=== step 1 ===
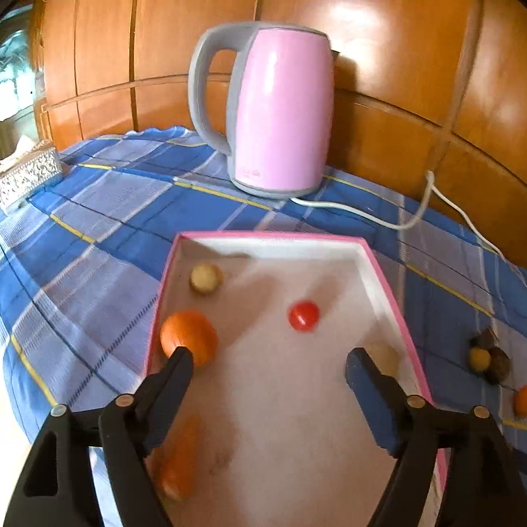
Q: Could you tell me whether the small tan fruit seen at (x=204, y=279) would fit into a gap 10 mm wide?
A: no
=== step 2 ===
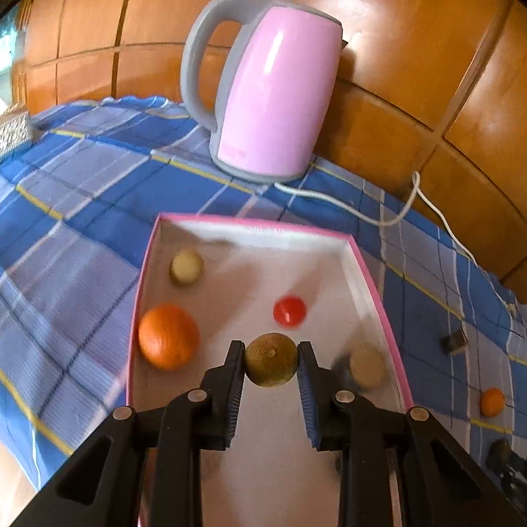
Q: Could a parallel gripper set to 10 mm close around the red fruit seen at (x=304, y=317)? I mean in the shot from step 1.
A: no
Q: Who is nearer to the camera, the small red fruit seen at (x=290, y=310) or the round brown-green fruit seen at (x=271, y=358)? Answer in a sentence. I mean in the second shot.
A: That would be the round brown-green fruit.
